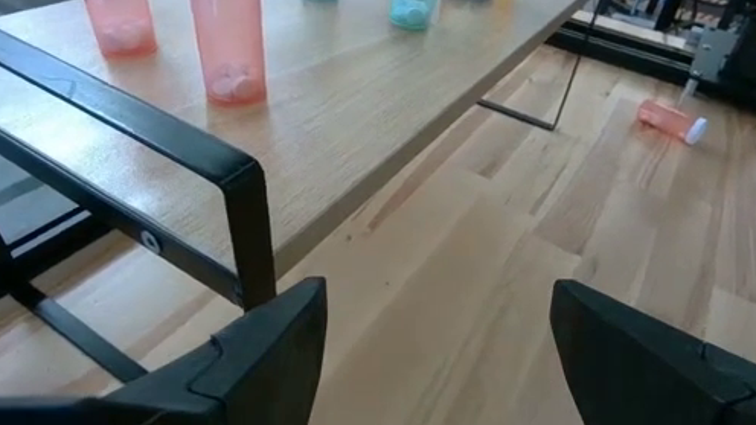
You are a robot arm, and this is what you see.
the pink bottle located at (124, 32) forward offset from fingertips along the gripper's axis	12 cm
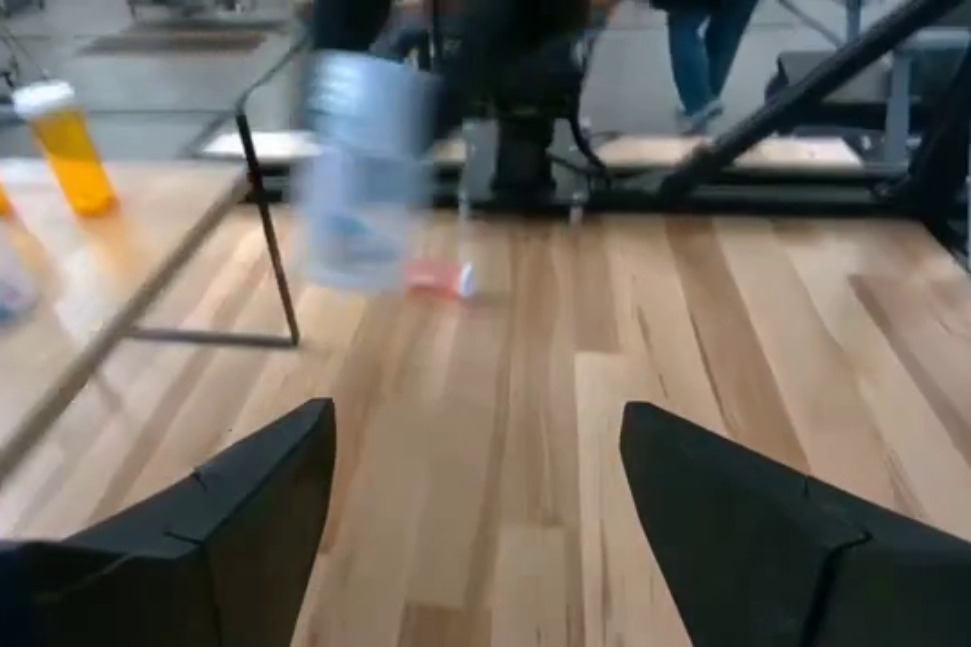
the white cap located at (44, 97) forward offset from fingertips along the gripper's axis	21 cm
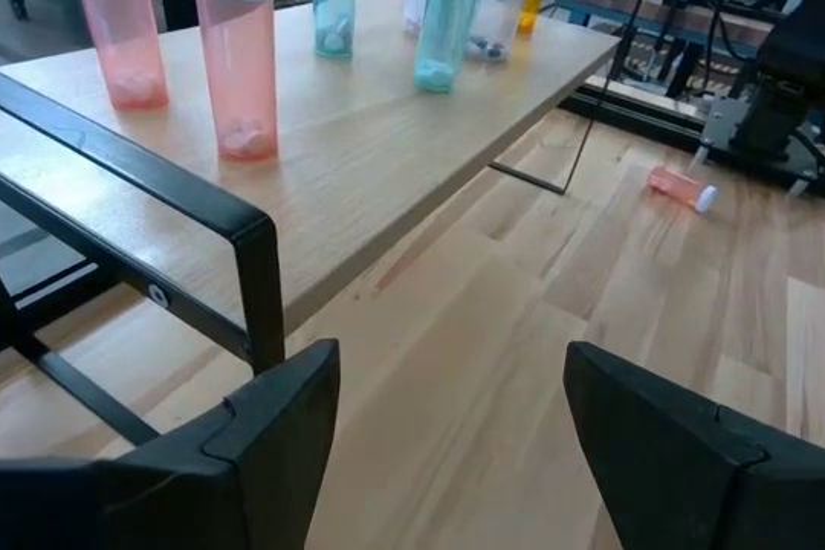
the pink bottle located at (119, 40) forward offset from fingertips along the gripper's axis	11 cm
